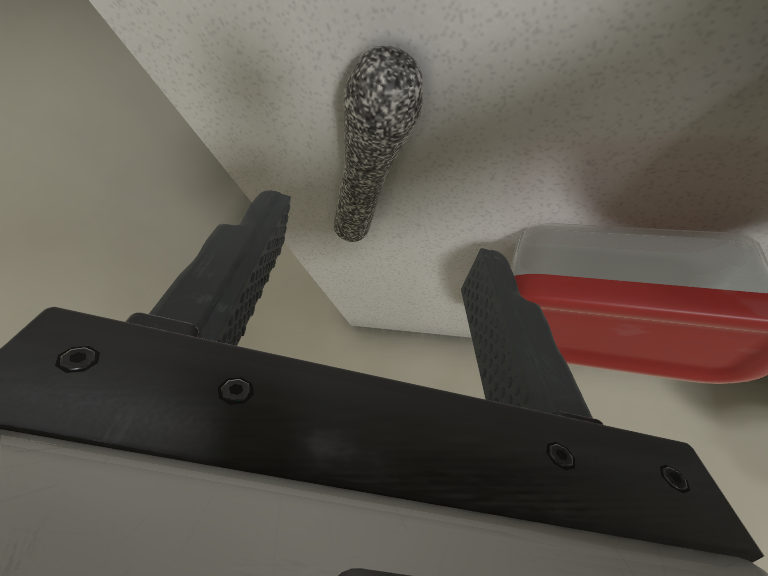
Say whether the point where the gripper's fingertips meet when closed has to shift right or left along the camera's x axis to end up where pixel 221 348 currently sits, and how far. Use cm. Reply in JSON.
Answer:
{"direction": "left", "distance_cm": 2.4}

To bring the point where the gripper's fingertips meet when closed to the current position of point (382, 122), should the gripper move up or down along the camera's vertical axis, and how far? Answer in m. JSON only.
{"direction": "up", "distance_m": 0.062}

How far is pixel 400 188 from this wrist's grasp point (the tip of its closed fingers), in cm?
14.6

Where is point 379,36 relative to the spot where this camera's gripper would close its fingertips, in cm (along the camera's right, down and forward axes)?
(-0.1, -10.4, 4.6)

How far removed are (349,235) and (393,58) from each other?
136 millimetres

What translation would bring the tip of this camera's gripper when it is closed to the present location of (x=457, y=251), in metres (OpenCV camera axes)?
(0.060, -0.014, 0.184)

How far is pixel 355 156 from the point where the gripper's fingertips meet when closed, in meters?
0.092

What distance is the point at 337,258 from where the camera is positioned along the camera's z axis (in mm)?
392

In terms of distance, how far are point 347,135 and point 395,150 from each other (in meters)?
0.026

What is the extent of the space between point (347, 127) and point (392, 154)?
1.07 inches

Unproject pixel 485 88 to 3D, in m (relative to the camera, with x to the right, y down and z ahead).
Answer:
(0.051, -0.100, 0.208)

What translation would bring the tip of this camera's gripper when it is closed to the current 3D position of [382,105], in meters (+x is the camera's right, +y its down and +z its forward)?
(0.000, -0.067, 0.036)

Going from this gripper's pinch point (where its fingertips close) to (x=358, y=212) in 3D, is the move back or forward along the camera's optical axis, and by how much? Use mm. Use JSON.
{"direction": "forward", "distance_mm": 123}

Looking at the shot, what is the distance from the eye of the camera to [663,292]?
22.6 centimetres

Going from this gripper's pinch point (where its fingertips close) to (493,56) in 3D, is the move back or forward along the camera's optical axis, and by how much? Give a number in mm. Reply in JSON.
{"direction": "forward", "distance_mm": 41}

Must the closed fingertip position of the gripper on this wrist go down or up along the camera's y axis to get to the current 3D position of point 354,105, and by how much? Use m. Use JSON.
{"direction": "up", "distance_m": 0.070}

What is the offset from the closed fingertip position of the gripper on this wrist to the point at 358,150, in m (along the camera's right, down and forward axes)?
(-0.013, -0.057, 0.066)

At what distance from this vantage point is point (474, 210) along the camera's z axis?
28.9 centimetres

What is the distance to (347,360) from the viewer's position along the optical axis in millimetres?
513

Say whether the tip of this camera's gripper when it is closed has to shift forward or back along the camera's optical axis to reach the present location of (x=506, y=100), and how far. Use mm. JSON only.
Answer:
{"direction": "forward", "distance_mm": 59}
